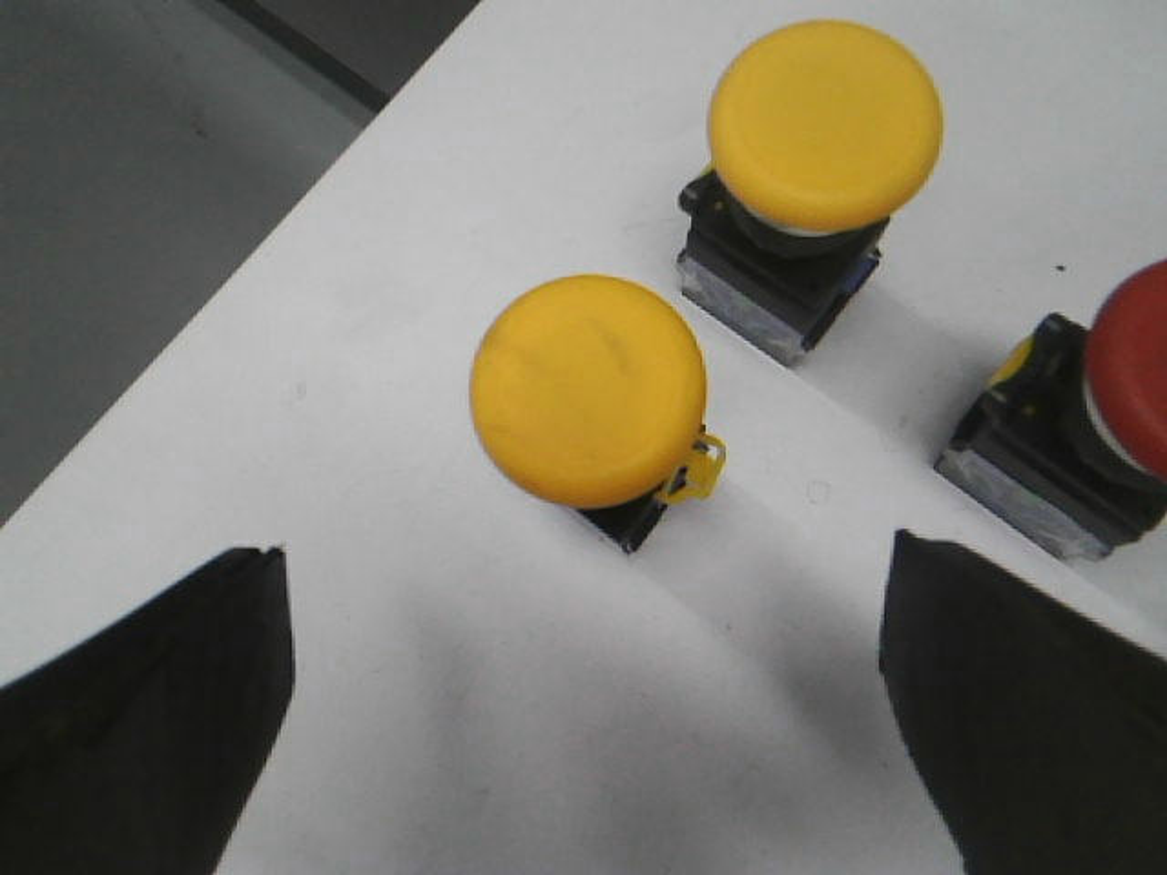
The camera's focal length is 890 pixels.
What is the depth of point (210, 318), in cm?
22.7
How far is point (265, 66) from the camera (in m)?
1.136
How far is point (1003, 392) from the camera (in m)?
0.171
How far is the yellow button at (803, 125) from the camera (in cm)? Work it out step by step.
True size ≈ 3.7 cm
Endpoints: (710, 125), (941, 125)
Size in pixels = 941 − 710 = 231 px
Depth = focal length × true size ÷ size in pixels = 890 × 3.7 ÷ 231 = 14.3 cm
